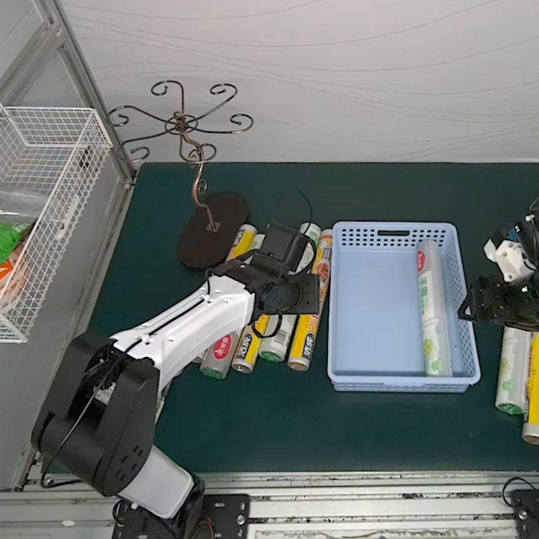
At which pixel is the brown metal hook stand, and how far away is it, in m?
(183, 126), 0.858 m
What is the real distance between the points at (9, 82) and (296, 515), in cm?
83.0
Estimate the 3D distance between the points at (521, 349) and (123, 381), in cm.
68.9
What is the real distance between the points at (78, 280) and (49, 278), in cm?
46.4
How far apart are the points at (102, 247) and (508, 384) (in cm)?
91.2
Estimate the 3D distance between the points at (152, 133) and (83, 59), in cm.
32.0
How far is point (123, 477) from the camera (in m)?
0.45
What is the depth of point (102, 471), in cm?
43.3
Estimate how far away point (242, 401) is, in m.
0.88
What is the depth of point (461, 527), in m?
0.74
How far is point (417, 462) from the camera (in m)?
0.80
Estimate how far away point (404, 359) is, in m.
0.91
